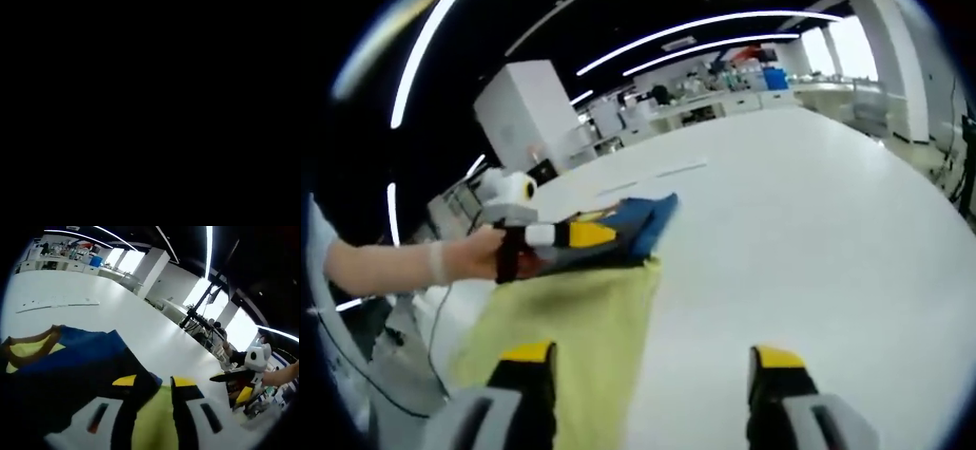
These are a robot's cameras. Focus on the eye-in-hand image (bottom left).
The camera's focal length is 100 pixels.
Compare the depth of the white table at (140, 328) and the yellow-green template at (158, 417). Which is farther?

Looks like the white table.

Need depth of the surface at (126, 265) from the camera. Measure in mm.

It's roughly 4652 millimetres from the lens.

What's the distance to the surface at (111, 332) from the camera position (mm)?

199 millimetres.

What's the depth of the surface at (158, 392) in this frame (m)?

That's 0.149 metres.

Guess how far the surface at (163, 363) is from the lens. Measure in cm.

Approximately 23.6 centimetres.

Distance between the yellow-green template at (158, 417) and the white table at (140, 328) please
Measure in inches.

Approximately 10.1 inches.

